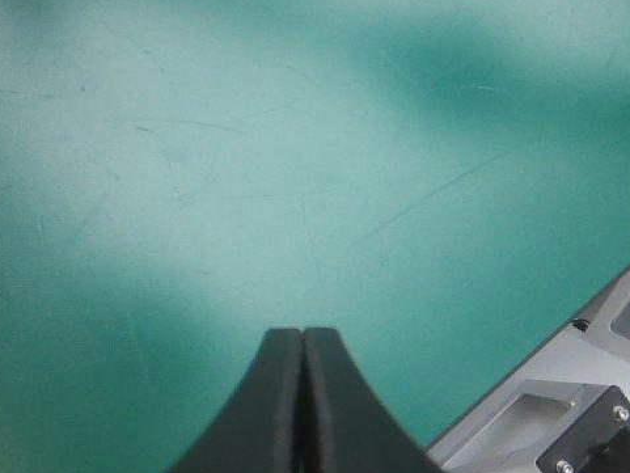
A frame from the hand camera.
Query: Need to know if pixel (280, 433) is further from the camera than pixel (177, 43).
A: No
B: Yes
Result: A
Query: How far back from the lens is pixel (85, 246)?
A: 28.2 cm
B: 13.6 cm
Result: A
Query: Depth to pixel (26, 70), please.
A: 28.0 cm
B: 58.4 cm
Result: A
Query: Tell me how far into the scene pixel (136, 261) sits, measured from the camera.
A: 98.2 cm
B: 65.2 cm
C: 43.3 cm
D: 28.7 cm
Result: D
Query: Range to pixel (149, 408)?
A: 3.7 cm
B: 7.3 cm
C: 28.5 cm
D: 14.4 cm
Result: C
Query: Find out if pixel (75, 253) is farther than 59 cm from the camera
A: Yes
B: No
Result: B
